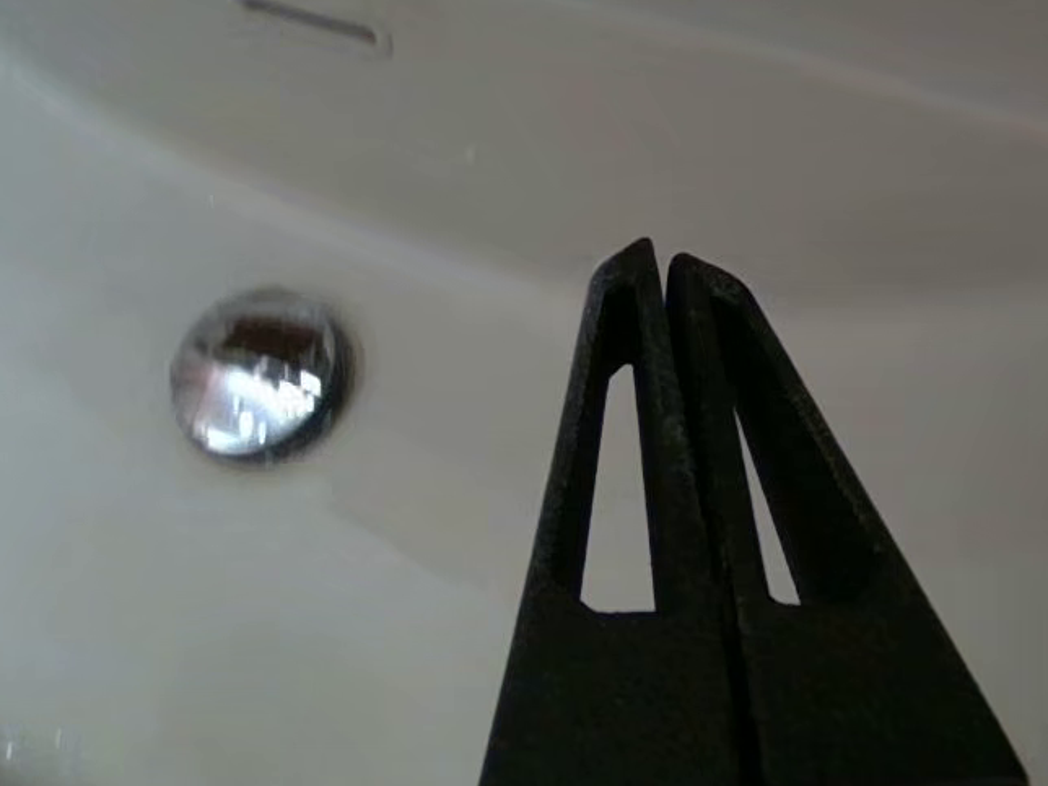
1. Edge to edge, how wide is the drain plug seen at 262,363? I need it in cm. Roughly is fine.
7 centimetres
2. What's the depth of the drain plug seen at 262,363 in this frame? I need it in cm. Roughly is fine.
39 centimetres
